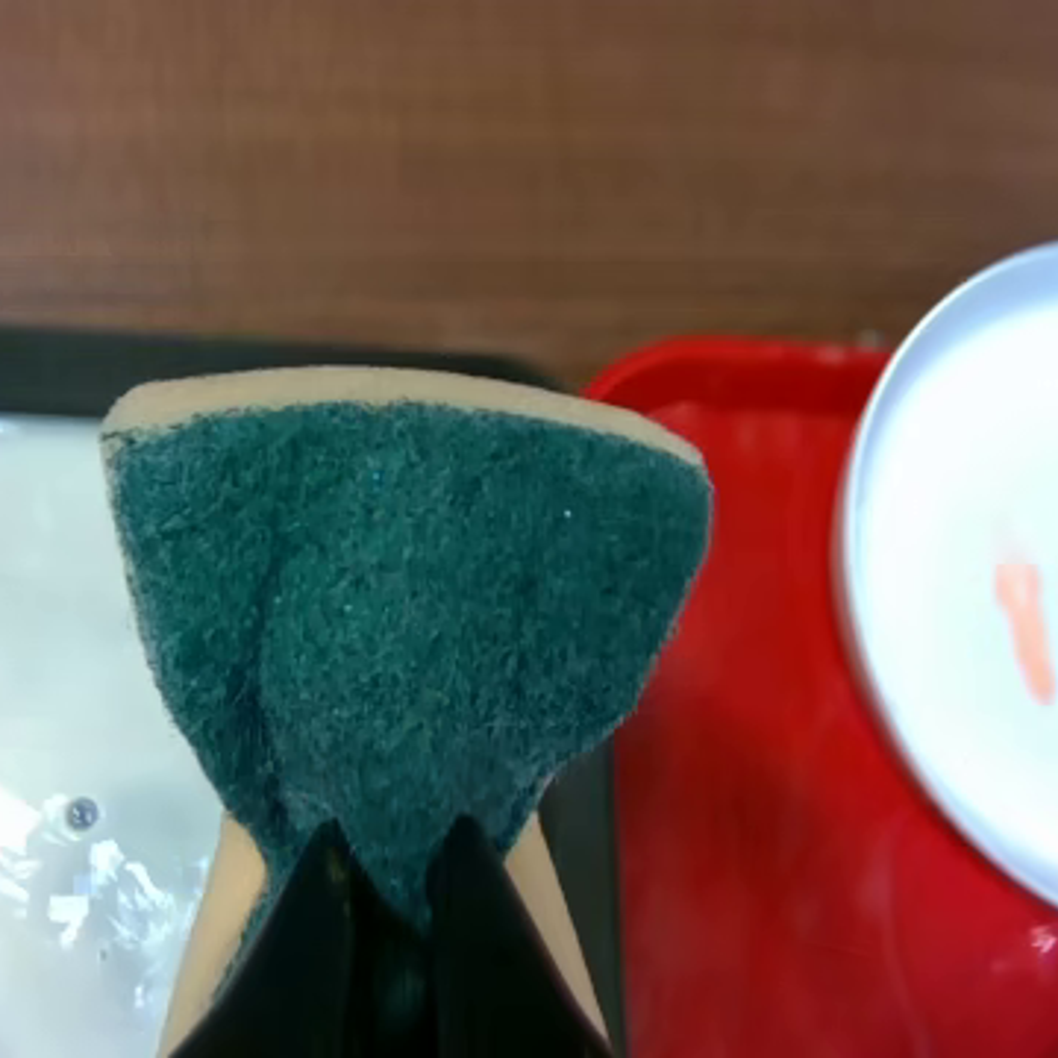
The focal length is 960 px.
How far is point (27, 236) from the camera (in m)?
0.27
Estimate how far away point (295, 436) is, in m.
0.08
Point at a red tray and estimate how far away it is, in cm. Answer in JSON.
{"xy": [830, 930], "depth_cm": 24.0}
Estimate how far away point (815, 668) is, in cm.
25.8
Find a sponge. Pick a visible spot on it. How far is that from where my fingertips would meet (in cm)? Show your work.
Where the fingertips would meet: at (394, 868), depth ~ 9.5 cm
Sponge: at (418, 533), depth ~ 8.5 cm
Forward = object depth - fingertip depth = 8.5 - 9.5 = -1.0 cm
Right of the fingertips ~ 0.2 cm
Down from the fingertips ~ -3.4 cm
Total distance = sqrt(forward**2 + right**2 + down**2) = sqrt((-1.0)**2 + 0.2**2 + (-3.4)**2) = 3.5 cm
